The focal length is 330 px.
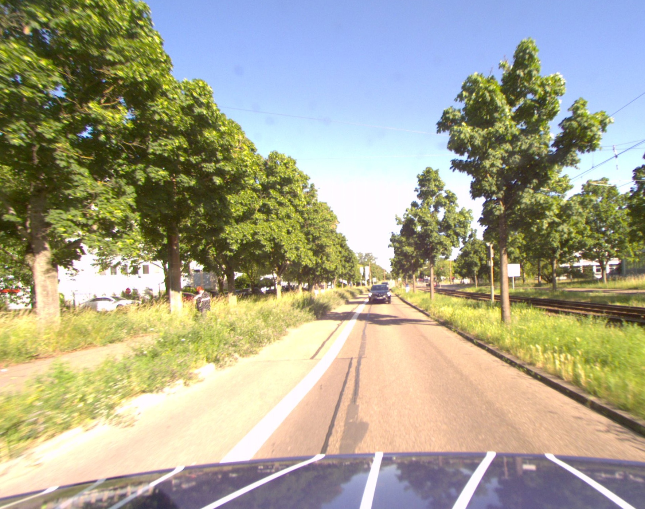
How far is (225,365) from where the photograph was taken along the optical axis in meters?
6.77

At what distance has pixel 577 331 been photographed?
7360 millimetres

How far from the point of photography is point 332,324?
14070mm

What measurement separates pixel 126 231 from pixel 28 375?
489 centimetres

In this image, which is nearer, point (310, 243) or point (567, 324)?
point (567, 324)

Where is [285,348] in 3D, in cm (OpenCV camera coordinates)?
(-94, 257, 905)

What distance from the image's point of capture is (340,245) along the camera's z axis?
56112mm

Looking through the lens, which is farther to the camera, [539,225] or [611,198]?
[611,198]

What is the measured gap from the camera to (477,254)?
4825cm

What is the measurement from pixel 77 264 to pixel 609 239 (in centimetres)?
4783

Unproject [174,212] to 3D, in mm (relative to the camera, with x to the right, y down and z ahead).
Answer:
(-5341, -1472, 13770)

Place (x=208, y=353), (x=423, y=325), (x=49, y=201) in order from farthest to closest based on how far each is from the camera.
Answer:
(x=423, y=325)
(x=49, y=201)
(x=208, y=353)

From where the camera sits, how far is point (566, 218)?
789 centimetres

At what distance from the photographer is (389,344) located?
869 centimetres

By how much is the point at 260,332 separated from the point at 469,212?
59.0ft

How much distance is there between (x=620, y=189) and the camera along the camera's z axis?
35.6 m

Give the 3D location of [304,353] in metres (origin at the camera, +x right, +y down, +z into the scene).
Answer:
(-0.39, 2.50, 8.37)

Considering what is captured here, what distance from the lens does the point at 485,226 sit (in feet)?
33.8

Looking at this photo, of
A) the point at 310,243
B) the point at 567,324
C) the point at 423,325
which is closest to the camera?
the point at 567,324

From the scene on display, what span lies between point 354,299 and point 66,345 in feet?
92.0

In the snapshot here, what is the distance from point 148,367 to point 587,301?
23453 mm

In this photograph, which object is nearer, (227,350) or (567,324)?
(227,350)

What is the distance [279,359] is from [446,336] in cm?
490
